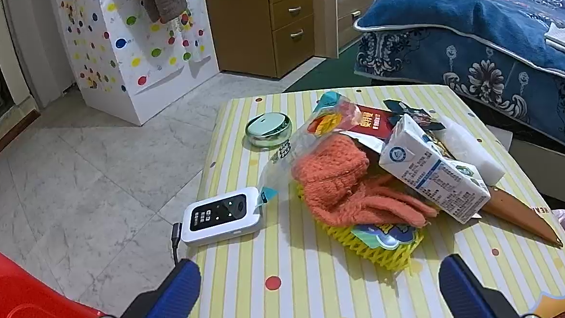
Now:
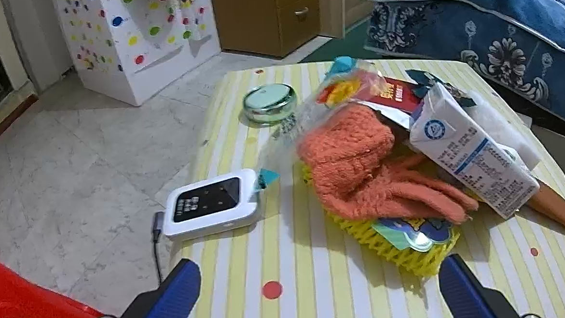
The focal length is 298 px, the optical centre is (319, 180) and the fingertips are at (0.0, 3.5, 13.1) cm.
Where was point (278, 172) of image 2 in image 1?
[277, 190]
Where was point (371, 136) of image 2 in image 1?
[350, 160]
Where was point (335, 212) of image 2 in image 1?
[322, 221]
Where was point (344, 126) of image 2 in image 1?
[329, 152]
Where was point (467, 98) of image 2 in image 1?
[437, 122]
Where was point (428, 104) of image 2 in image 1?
[395, 133]
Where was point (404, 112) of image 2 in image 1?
[378, 138]
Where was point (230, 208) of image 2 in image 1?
[238, 219]
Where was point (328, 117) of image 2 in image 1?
[316, 145]
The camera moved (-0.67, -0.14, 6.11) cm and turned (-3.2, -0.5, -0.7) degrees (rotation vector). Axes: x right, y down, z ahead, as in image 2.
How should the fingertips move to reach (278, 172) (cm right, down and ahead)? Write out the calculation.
In image 1: (277, 190)
Lens distortion: small
Corrected for the turn = (277, 190) rotated by (3.2, 0.5, 0.7) degrees = (280, 173)
Shift in x = 280 − 278 = 2 px, too small to triangulate
Estimated depth ≈ 28.9 cm
Right of the camera = (x − centre x) × depth ÷ focal length = (278 − 319) × 28.9 ÷ 298 = -4.0 cm
Down from the camera = (y − centre y) × depth ÷ focal length = (172 − 180) × 28.9 ÷ 298 = -0.8 cm
From the fingertips = (right, down, depth) − fingertips = (-4.0, -0.8, 28.9) − (0.0, 3.5, 13.1) = (-4.0, -4.3, 15.8) cm
Would closing now pinch that exact spot? no
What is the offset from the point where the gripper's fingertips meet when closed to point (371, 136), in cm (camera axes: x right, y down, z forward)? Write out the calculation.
In image 1: (350, 160)
Lens distortion: small
Corrected for the turn = (350, 160) rotated by (3.2, 0.5, 0.7) degrees = (353, 144)
Shift in x = 353 − 371 = -18 px
Pixels from centre = 353 − 319 = 34 px
Depth = (focal length × move right − pixels from centre × move ahead) ÷ shift = (298 × (-0.67) − 34 × 6.11) ÷ (-18) = (-199.66 − 207.74) ÷ (-18) = -407.4 ÷ (-18) = 22.6 cm
Right of the camera = (x − centre x) × depth ÷ focal length = (371 − 319) × 22.6 ÷ 298 = 3.9 cm
Down from the camera = (y − centre y) × depth ÷ focal length = (136 − 180) × 22.6 ÷ 298 = -3.3 cm
From the fingertips = (right, down, depth) − fingertips = (3.9, -3.3, 22.6) − (0.0, 3.5, 13.1) = (3.9, -6.8, 9.5) cm
Would closing now pinch that exact spot? no
